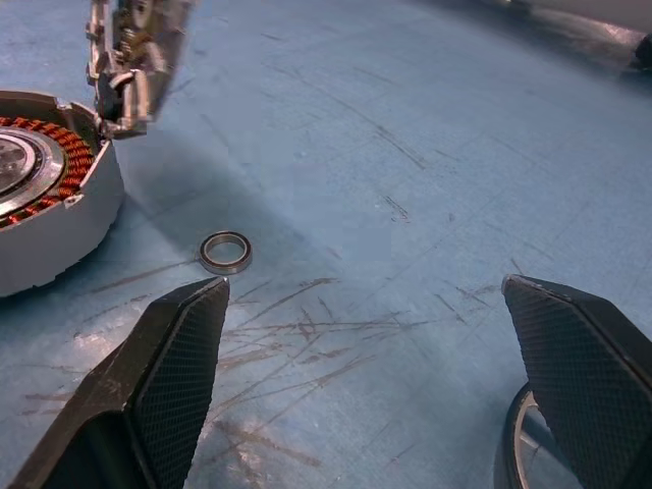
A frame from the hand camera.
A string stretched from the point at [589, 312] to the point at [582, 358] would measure 0.8 cm.
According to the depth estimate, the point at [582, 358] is 7.2 cm from the camera.
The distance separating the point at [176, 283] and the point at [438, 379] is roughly 10.0 cm.
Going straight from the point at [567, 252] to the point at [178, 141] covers 20.6 cm.
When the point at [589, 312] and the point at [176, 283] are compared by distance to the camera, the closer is the point at [589, 312].
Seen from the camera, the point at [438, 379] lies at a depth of 13.6 cm.
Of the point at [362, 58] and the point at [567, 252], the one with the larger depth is the point at [362, 58].
